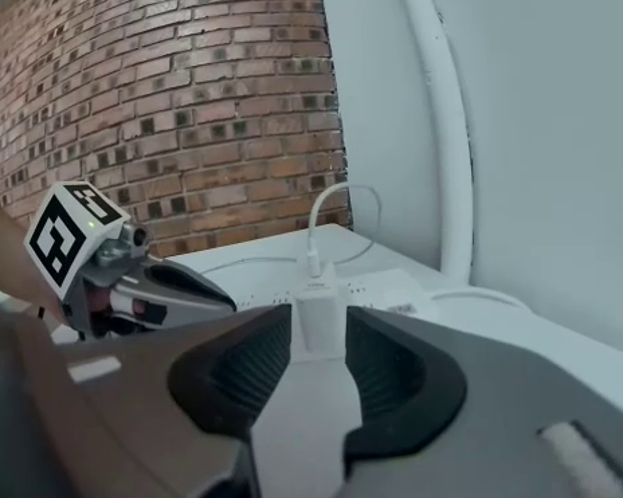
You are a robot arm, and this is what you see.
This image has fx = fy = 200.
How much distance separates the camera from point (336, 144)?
~54.5 centimetres

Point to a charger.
(320, 318)

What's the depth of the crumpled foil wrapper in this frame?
I'd need a view that shows the crumpled foil wrapper, and this one doesn't.

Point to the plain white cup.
I can't answer that: there isn't a plain white cup in the photo.

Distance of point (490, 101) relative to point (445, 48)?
~8.9 centimetres

